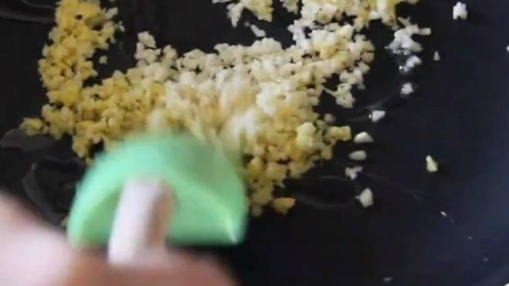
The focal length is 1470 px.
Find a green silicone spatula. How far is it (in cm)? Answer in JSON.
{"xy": [158, 197], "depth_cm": 45.2}
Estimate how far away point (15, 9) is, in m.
0.626
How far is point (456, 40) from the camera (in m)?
0.594
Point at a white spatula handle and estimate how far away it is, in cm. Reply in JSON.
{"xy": [140, 221], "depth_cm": 44.2}
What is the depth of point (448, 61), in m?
0.589
